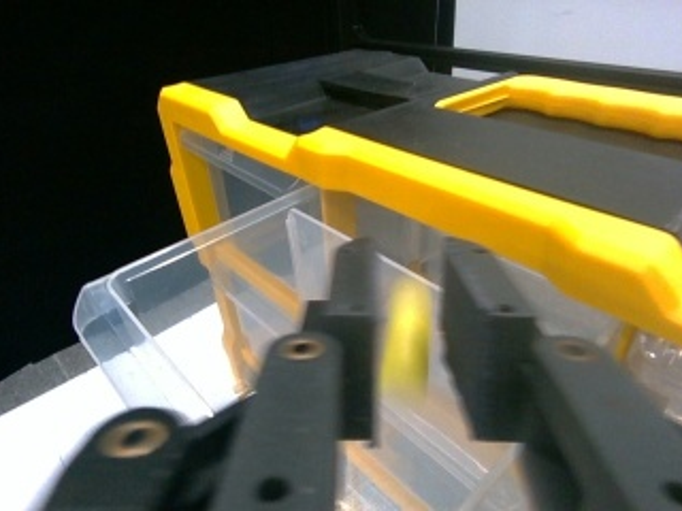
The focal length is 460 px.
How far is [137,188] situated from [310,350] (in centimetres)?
120.3

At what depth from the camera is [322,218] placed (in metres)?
0.192

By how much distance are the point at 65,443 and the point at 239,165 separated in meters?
0.382

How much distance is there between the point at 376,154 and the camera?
0.160 m

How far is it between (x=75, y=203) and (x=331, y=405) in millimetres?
1209

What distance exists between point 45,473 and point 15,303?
2.892ft

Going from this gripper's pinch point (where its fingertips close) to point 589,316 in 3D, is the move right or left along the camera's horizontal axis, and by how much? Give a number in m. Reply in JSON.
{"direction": "right", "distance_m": 0.036}

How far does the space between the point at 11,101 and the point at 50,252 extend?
34.7cm

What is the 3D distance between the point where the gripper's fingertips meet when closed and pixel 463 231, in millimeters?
36

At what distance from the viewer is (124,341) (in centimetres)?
10.3

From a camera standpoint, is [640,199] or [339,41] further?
[339,41]

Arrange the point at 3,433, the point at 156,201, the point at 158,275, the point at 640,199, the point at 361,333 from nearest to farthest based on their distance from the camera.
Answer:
the point at 361,333 < the point at 640,199 < the point at 158,275 < the point at 3,433 < the point at 156,201

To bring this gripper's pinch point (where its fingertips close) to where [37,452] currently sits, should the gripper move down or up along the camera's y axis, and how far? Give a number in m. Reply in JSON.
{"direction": "down", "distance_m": 0.177}

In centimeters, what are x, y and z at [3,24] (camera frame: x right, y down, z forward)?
(-61.7, -42.4, 88.2)

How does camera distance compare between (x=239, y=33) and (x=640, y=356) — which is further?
(x=239, y=33)

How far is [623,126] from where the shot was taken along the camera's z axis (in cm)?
21.3

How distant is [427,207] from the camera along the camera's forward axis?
14.5 cm

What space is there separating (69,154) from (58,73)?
16.9 cm

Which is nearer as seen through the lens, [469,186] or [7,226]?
[469,186]

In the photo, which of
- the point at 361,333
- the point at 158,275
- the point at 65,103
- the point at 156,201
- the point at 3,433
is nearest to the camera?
the point at 361,333

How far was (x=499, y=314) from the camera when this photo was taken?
0.075m

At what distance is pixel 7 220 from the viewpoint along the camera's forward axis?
1040 mm

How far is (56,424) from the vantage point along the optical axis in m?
0.471

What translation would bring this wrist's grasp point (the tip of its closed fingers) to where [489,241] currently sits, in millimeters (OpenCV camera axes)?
(27, -10, 19)

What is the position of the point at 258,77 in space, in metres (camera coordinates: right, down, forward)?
(-0.047, -0.103, 0.270)

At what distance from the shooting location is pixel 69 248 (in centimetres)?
113.8

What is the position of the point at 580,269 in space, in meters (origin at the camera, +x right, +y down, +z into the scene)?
(0.058, 0.003, 0.108)
